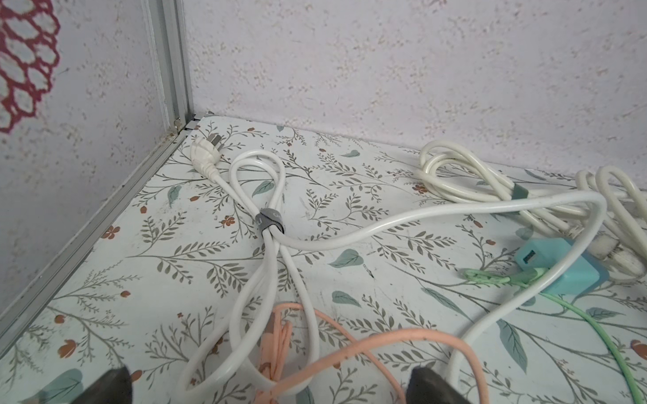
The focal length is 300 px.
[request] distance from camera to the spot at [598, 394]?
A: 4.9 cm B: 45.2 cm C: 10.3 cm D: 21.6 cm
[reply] D
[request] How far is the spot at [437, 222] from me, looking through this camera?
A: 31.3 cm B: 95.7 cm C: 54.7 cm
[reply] A
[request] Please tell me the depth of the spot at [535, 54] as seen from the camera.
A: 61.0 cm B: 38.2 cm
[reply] B
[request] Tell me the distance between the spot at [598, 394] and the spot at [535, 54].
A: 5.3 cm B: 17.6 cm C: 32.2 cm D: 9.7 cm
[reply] C
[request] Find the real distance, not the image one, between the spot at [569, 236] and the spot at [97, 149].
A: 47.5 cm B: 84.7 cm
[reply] A
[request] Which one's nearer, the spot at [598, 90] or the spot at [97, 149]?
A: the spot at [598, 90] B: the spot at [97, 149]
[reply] B
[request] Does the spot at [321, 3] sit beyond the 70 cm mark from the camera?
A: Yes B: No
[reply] B
